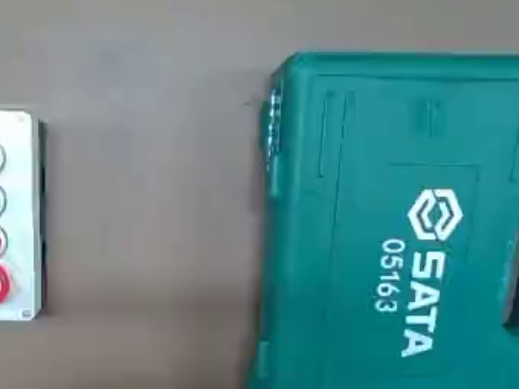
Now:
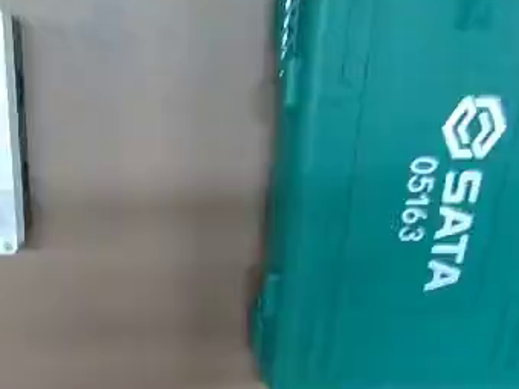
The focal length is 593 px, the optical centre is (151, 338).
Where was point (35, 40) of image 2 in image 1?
[58, 141]
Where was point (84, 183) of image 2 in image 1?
[96, 260]
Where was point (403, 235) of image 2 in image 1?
[379, 307]
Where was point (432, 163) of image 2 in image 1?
[401, 244]
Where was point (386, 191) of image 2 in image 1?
[362, 268]
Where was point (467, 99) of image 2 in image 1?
[427, 190]
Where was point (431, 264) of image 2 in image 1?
[406, 333]
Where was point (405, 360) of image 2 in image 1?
out of view
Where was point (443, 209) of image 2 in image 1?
[413, 284]
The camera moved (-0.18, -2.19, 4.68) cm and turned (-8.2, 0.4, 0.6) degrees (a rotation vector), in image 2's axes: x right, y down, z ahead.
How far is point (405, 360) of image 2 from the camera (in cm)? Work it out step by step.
In image 1: out of view, so can't triangulate
Depth ~ 48.7 cm
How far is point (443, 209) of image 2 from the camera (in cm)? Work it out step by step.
In image 1: (413, 284)
Lens distortion: small
Corrected for the turn = (413, 284) rotated by (8.2, -0.4, -0.6) degrees = (413, 194)
Parallax in x = 413 - 443 = -30 px
Pixels from centre = 413 - 151 = 262 px
Depth = (focal length * move right - pixels from centre * move ahead) / parallax = (593 * (-0.18) - 262 * 4.68) / (-30) = (-106.74 - 1226.16) / (-30) = -1332.9 / (-30) = 44.4 cm
